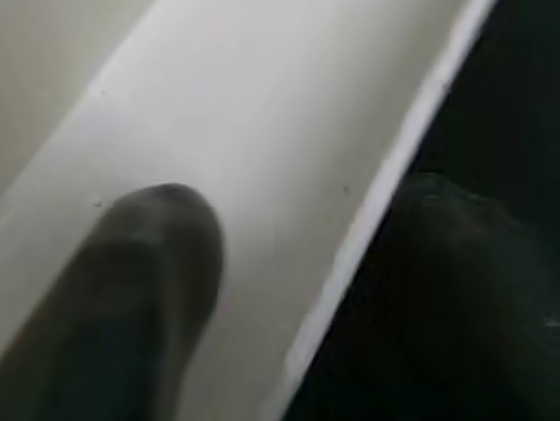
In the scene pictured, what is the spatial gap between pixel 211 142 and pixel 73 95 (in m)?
0.029

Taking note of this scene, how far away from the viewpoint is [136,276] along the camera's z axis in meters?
0.071

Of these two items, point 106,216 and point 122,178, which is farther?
point 122,178

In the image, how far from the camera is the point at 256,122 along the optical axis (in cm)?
13.6

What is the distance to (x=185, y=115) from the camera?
0.446 feet

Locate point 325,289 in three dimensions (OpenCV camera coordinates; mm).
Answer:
(5, 9, 88)

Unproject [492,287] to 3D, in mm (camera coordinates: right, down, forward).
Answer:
(19, 7, 70)

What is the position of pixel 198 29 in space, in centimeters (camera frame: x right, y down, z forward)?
(-1.6, -3.5, 14.3)

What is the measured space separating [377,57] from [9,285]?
0.255ft

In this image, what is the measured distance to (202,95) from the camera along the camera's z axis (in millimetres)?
138

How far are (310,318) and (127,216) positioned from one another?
0.025 m

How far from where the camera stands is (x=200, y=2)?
0.477ft

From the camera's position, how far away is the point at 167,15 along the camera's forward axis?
144mm

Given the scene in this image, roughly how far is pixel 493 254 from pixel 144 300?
34 millimetres

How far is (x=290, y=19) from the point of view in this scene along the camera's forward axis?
14.5 centimetres

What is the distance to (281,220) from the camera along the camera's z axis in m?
0.124

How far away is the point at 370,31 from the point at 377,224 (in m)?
0.067

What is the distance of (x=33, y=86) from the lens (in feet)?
0.434

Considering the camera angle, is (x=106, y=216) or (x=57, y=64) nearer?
(x=106, y=216)

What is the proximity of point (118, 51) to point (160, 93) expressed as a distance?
0.012 meters
